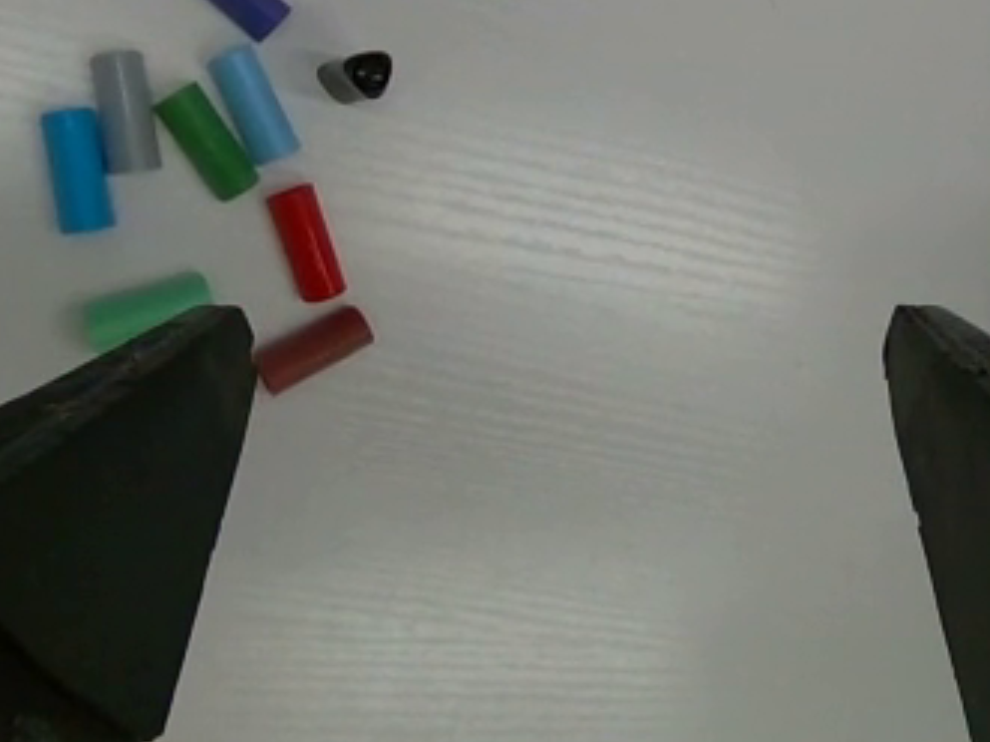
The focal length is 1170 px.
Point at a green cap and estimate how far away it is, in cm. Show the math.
Position in the image: (189, 115)
Edges: (173, 93), (242, 194)
Size in pixels = √((242 − 173)² + (194 − 93)²) = 122 px
Actual size ≈ 3.0 cm
Distance = focal length × actual size / size in pixels = 1170 × 3.0 / 122 = 28.8 cm
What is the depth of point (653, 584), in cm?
36.3
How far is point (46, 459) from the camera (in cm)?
9.7
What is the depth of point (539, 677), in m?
0.347
